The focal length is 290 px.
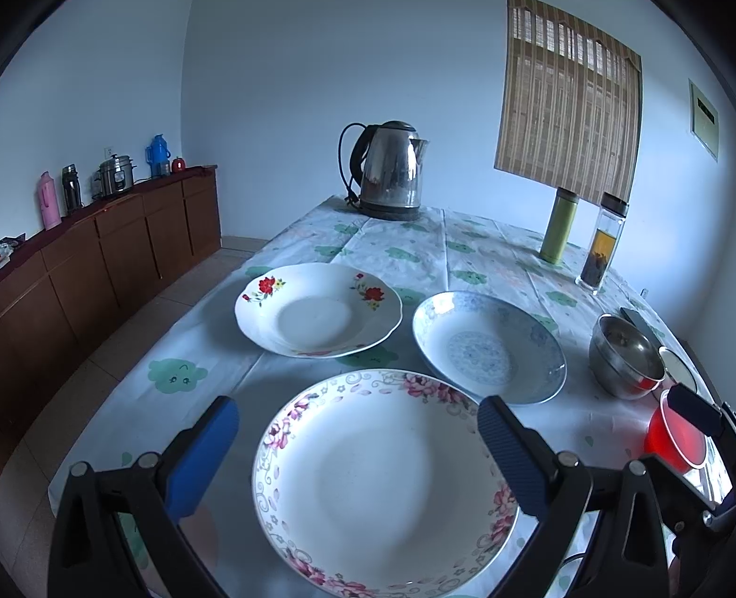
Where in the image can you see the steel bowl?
(626, 354)

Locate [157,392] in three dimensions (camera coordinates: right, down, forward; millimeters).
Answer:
(-191, 83, 201)

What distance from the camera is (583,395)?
0.25 meters

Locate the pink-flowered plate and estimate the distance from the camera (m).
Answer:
(386, 483), 0.167 m

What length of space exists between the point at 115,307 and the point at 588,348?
212.7cm

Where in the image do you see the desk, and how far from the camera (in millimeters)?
(483, 257), 541 millimeters

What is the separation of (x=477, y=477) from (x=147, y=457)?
0.653 feet

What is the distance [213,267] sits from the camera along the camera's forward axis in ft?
6.73

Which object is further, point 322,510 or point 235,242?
point 235,242

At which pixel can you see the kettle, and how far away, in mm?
[392,171], 648 mm

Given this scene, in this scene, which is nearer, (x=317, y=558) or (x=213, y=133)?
(x=317, y=558)

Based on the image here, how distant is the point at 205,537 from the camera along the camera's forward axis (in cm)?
11.2

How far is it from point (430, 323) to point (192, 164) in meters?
2.68

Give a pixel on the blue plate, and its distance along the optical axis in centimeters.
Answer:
(489,345), 30.5 centimeters

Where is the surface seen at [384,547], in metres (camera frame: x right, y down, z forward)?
(0.012, 0.151, 0.127)

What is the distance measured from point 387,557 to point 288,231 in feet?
1.80

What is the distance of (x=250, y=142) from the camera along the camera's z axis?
6.133 feet

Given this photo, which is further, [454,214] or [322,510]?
[454,214]

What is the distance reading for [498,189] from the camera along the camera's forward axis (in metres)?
1.72

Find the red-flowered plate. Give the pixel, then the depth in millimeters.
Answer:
[317,310], 331 millimeters

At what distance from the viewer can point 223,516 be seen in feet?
0.42

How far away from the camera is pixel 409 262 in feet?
1.58

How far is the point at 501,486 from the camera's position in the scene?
149 millimetres
